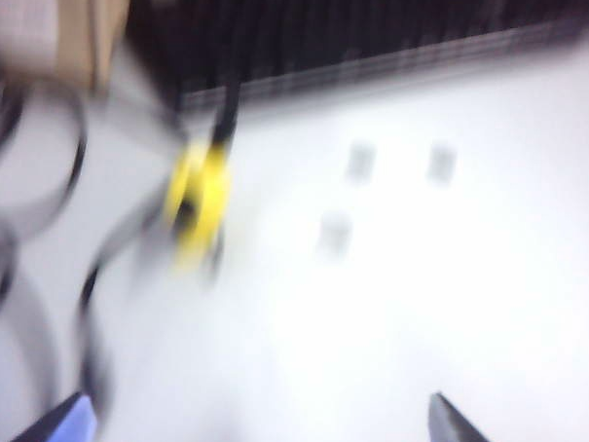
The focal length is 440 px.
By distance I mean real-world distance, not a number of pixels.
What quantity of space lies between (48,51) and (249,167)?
5.69 inches

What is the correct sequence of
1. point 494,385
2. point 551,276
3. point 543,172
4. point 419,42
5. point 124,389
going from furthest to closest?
point 419,42
point 543,172
point 551,276
point 494,385
point 124,389

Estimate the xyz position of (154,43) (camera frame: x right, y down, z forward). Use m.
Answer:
(-0.093, -0.118, 0.296)

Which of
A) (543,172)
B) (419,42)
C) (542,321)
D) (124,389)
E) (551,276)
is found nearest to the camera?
(124,389)

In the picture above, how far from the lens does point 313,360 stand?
0.199 metres

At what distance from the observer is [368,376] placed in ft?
0.647

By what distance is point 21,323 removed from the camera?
192 millimetres

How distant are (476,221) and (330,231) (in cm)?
9.5

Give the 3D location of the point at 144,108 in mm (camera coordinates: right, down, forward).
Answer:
(-102, -76, 303)

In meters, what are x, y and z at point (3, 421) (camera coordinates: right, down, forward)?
(-0.108, 0.074, 0.165)

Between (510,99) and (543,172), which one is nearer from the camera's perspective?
(543,172)

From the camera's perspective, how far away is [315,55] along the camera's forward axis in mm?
313

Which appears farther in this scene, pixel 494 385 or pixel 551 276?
pixel 551 276

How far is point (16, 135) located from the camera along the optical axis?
269 millimetres

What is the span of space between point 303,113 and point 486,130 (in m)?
0.143

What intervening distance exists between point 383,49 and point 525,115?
13.4cm

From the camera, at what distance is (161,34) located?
30.2 cm

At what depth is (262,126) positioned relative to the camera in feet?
1.010

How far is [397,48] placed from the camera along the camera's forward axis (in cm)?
33.7

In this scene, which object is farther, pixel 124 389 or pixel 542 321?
pixel 542 321

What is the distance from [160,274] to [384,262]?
0.386 ft

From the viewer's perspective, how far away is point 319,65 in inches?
12.38

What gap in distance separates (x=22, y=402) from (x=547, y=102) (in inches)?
16.63
